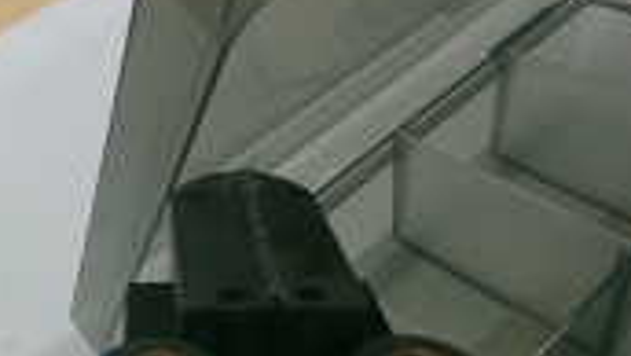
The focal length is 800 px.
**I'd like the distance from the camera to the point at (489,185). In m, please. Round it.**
0.21 m.

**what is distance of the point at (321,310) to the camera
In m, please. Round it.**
0.08 m.

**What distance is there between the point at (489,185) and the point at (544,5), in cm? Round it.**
9 cm.

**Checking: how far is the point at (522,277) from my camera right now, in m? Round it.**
0.22 m.

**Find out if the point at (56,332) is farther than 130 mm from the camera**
Yes.

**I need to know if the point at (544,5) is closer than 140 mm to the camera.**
No.

